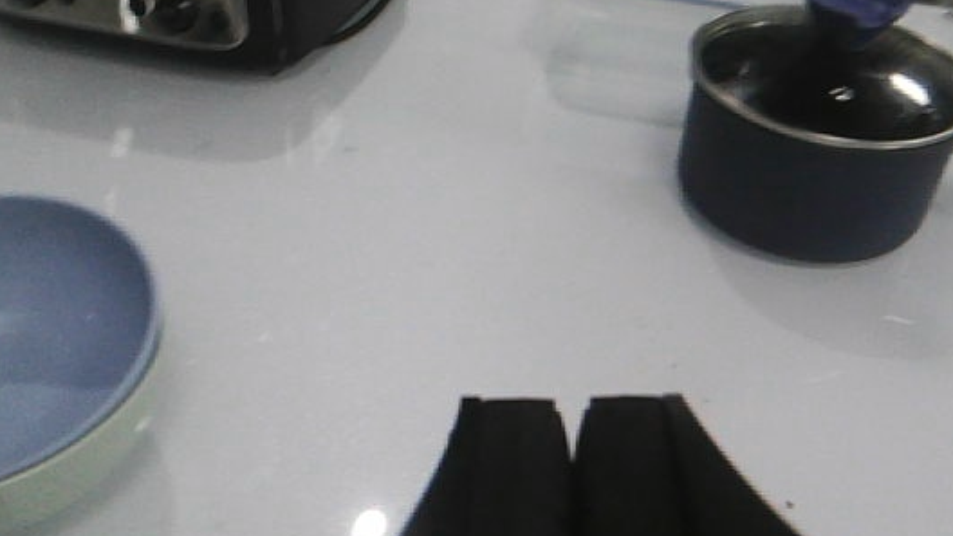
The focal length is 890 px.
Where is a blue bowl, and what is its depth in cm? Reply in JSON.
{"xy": [69, 289], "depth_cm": 40.5}
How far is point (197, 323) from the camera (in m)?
0.46
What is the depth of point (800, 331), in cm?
48.8
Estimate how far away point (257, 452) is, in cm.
39.9
